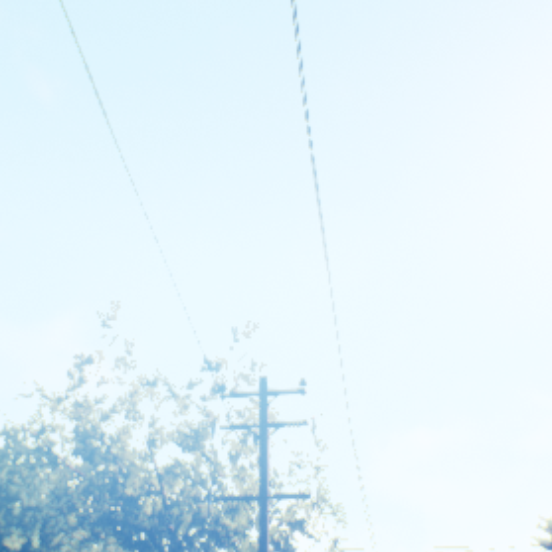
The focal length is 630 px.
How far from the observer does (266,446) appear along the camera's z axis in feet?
46.8

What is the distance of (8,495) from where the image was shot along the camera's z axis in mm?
62321

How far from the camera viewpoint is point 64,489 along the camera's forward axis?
136 feet

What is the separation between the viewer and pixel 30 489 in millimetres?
65566

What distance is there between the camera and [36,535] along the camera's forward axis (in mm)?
60042
